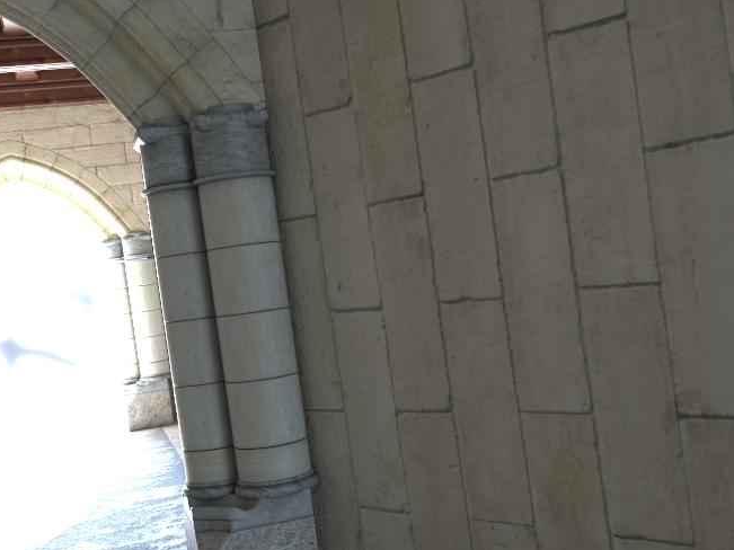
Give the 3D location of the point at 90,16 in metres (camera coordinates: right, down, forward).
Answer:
(-0.94, -0.87, 3.42)

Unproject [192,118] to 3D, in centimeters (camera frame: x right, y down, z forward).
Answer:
(-60, -53, 345)

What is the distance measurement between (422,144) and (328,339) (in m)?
0.79

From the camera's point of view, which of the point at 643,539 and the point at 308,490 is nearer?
the point at 643,539

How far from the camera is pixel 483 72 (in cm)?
288

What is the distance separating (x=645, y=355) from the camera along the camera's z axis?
259 cm

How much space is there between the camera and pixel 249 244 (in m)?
3.41

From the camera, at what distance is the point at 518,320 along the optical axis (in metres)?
2.87

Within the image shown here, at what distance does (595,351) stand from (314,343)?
1.14 metres

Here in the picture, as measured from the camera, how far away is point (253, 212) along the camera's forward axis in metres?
3.41

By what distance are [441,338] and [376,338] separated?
0.29 m

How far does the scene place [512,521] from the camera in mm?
2953

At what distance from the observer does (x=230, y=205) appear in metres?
3.39

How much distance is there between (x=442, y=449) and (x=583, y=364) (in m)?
0.61

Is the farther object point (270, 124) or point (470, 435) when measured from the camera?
point (270, 124)

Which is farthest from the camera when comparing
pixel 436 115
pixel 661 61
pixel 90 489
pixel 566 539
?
pixel 90 489

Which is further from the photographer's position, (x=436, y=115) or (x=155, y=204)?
(x=155, y=204)

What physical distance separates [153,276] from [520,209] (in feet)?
21.9

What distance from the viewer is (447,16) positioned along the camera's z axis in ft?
9.68

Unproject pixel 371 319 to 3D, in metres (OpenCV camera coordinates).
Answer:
(0.01, 0.15, 3.29)

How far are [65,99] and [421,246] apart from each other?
644cm

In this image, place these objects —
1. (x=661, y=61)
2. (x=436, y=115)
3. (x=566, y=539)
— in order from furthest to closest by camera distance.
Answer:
(x=436, y=115), (x=566, y=539), (x=661, y=61)

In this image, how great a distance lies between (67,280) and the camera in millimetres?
10618
